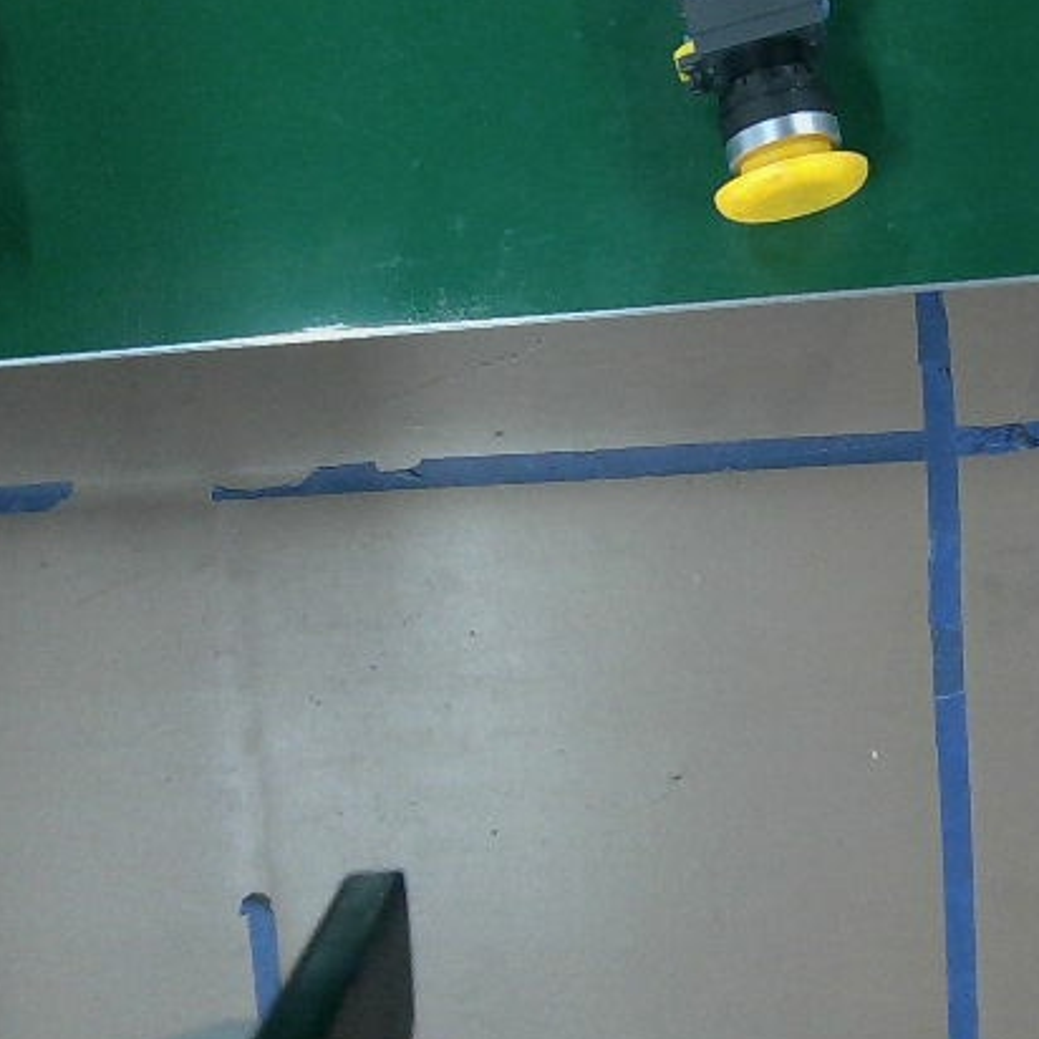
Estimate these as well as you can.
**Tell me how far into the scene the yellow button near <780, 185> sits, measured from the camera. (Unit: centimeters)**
About 28.6 centimeters.

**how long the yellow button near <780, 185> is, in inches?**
About 1.5 inches.

